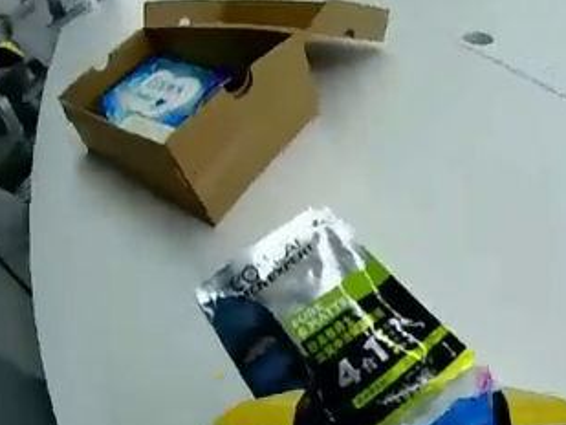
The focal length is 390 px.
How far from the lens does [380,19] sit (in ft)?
1.258

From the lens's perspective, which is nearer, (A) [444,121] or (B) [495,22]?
(A) [444,121]

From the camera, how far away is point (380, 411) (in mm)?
193

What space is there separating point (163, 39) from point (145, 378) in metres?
0.405

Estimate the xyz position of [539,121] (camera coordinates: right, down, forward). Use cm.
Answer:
(23.2, -8.9, 29.4)

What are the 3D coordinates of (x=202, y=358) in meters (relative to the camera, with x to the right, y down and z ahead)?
(-0.061, 0.098, 0.252)

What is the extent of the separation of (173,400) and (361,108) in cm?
30.6

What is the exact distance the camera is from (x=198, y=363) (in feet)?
0.823

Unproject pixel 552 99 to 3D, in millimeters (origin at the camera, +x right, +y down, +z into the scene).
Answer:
(264, -121, 310)

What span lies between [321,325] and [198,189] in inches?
5.38

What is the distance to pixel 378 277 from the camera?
0.246m

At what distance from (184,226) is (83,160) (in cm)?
25.1

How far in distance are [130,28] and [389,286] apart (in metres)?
0.918

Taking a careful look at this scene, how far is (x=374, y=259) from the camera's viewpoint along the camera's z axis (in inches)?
10.09

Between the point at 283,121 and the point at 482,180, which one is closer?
the point at 482,180

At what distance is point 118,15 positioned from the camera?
40.48 inches

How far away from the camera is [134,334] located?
282mm

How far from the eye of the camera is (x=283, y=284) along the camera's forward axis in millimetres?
264

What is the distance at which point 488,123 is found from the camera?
31.0cm

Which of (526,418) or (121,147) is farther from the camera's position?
(121,147)

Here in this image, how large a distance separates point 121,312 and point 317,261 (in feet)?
0.570

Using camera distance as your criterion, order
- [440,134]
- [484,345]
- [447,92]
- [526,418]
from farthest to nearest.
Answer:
1. [447,92]
2. [440,134]
3. [484,345]
4. [526,418]

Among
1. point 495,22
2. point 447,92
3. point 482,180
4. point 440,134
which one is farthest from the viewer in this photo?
point 495,22
